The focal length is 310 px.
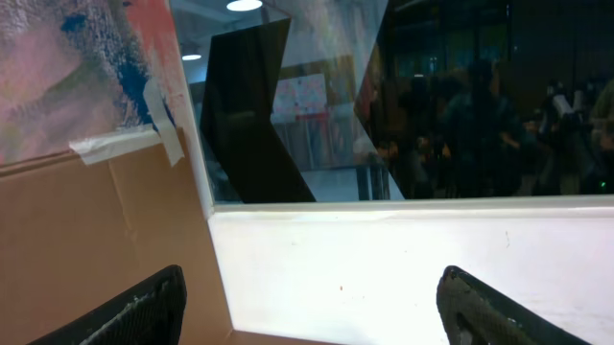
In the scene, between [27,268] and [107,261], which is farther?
[107,261]

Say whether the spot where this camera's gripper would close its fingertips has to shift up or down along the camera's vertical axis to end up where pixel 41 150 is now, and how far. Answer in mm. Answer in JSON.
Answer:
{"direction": "up", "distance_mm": 68}

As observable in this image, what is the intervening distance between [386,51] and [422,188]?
305mm

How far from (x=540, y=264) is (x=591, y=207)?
13.9 cm

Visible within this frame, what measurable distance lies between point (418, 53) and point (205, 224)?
0.652 meters

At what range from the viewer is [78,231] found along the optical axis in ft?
1.700

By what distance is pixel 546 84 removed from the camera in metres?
0.578

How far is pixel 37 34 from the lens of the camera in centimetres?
48.8

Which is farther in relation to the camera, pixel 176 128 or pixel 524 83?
pixel 176 128

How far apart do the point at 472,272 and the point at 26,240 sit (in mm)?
791

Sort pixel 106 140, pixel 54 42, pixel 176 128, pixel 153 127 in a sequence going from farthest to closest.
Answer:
pixel 176 128
pixel 153 127
pixel 106 140
pixel 54 42

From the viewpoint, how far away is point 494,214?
611 mm

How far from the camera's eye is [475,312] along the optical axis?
2.92 inches

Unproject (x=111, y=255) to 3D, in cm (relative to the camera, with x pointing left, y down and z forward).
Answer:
(36.6, 15.3, 57.1)

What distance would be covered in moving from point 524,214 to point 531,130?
164mm

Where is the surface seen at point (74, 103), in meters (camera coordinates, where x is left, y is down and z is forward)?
(0.404, -0.120, 0.530)

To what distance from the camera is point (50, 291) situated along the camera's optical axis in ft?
1.559

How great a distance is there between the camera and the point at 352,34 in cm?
65.4

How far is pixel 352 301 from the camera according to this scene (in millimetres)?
760

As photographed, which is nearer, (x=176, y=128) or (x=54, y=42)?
(x=54, y=42)

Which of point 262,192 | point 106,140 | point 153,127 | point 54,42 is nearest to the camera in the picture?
point 54,42

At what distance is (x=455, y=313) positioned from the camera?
0.087 meters

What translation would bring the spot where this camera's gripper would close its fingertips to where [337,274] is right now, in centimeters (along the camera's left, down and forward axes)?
(-6.8, 21.2, 65.8)

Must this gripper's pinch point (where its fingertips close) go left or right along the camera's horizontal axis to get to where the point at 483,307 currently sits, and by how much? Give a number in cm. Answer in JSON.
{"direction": "right", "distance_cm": 4.0}

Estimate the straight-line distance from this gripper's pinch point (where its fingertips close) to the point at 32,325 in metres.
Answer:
0.572

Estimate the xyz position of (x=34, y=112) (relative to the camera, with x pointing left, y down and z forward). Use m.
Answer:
(0.424, -0.093, 0.474)

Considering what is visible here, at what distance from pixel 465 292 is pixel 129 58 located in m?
0.741
